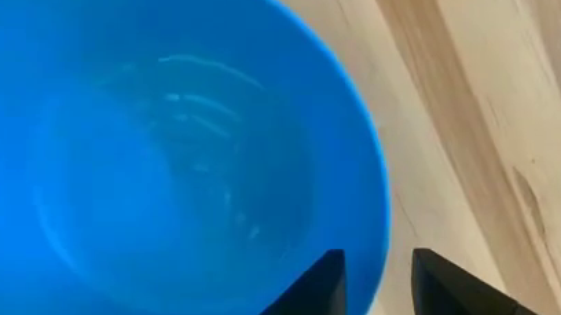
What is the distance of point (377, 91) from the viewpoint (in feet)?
0.489

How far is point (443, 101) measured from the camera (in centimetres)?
14.9

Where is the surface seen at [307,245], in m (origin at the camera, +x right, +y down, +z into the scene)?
(0.009, 0.029, 0.143)

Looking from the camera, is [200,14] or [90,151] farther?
[90,151]

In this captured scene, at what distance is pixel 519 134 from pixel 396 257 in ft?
0.205

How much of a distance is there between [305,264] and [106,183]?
0.068 meters

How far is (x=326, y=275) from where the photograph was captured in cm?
8.5

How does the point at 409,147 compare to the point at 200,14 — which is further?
the point at 409,147

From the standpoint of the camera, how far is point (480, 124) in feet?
0.489

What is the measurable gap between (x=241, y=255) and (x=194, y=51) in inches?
2.59

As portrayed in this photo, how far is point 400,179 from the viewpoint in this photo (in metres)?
0.153

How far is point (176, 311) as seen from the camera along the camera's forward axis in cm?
15.1

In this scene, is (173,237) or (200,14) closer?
(200,14)

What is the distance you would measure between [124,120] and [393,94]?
0.282ft

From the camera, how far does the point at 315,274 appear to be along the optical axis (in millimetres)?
86

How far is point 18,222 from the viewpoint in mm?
137

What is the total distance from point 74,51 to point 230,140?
47mm

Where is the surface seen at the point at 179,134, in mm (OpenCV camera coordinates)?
(-31, -7, 145)

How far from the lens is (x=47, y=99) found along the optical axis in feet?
0.446

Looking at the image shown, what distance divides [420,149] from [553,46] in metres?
0.058

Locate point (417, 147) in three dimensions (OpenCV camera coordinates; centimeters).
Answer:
(4.8, -0.3, 15.1)
